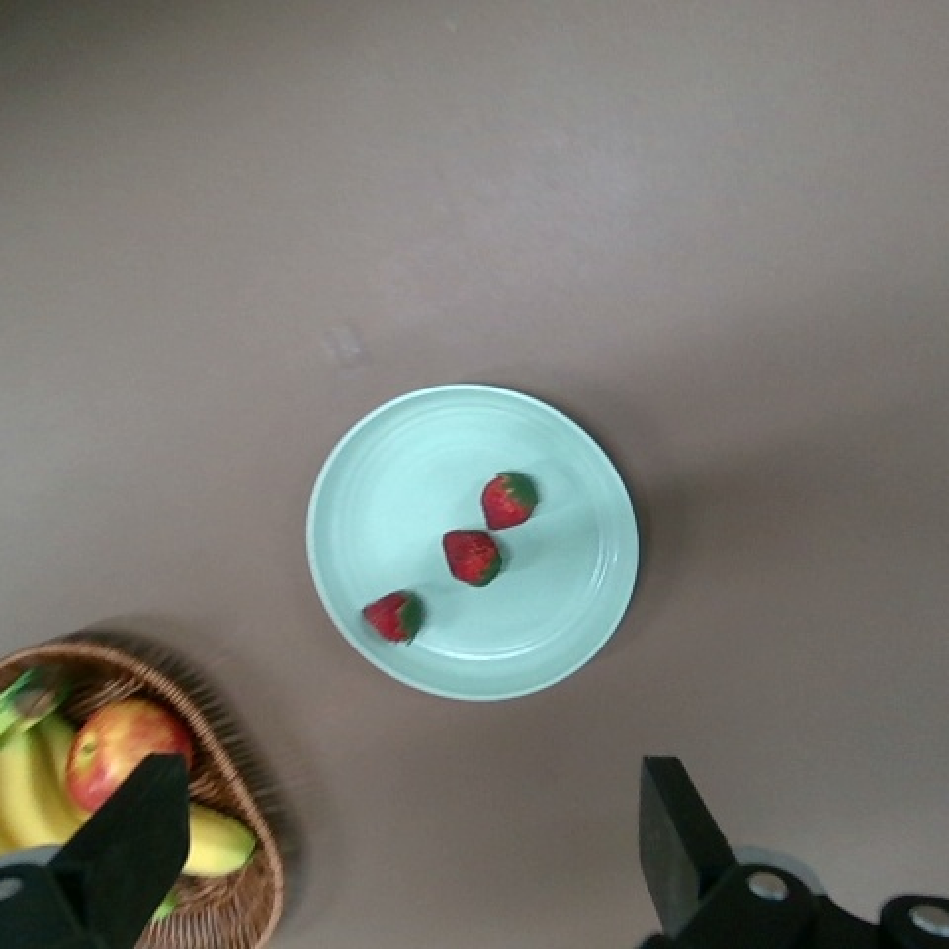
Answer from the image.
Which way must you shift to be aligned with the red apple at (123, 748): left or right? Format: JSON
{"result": "left"}
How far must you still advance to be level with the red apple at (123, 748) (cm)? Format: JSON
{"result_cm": 30.5}
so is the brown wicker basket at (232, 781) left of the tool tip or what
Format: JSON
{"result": true}
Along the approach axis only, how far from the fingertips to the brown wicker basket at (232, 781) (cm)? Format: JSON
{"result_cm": 33.5}
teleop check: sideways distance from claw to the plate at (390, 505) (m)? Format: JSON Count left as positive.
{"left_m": 0.037}
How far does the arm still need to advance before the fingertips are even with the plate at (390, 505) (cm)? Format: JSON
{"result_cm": 31.9}
